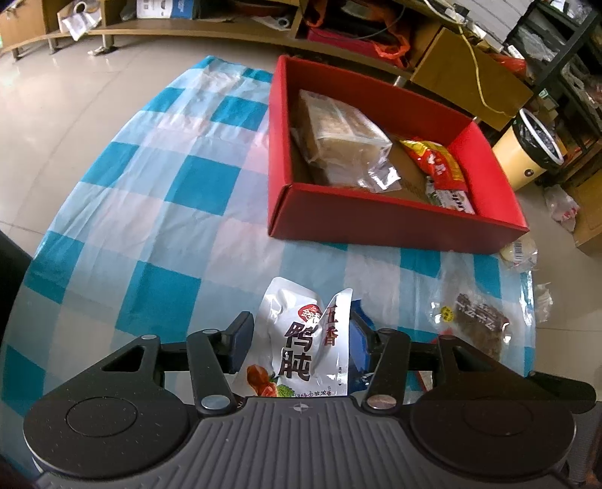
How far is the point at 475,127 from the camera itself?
311 millimetres

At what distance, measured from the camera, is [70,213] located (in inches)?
7.40

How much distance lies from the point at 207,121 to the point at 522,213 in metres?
0.372

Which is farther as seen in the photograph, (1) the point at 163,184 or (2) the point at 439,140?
(2) the point at 439,140

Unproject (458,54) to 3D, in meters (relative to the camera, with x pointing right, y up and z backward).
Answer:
(0.486, 0.615, -0.597)

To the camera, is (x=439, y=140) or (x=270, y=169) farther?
(x=439, y=140)

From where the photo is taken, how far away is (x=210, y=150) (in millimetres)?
251

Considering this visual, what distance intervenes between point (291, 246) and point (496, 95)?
0.973 metres

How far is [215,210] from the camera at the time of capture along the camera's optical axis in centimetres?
22.7

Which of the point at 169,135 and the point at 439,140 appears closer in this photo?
the point at 169,135

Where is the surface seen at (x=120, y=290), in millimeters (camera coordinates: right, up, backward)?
(-135, -27, -180)

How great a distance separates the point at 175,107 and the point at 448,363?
337mm

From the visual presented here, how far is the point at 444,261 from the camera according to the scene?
0.275m

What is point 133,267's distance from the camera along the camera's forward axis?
18.9 cm

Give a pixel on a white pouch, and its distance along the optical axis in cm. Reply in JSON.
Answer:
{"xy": [297, 346], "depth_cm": 13.8}

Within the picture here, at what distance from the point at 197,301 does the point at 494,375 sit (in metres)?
0.187

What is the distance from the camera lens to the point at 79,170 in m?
0.477

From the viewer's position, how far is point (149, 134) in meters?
0.242
